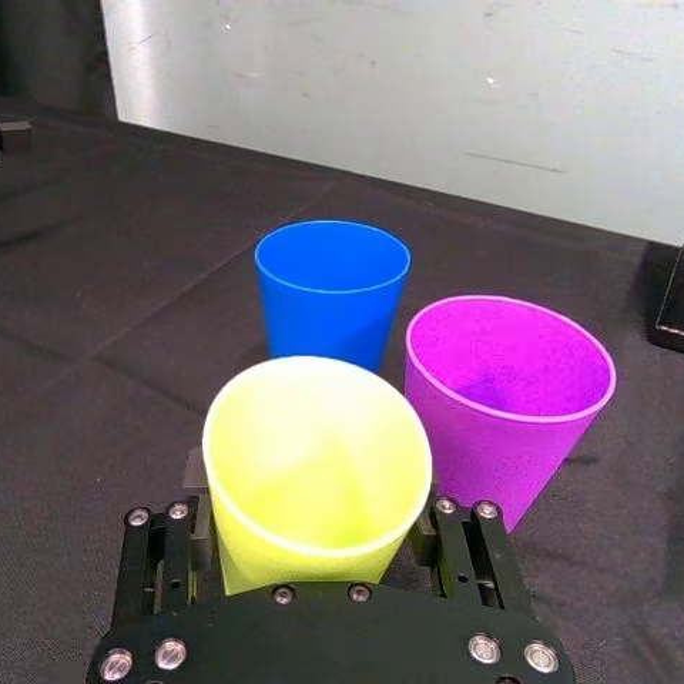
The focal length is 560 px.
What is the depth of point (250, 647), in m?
0.11
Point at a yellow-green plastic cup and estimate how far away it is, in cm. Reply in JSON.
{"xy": [317, 449], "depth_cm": 18.5}
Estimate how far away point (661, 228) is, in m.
0.63
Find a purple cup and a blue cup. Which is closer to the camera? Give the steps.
Purple cup: pixel (508, 381), depth ~ 21.5 cm
Blue cup: pixel (332, 277), depth ~ 27.1 cm
Comparison: 21.5 < 27.1
Closer to the camera: purple cup
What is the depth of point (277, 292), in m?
0.22
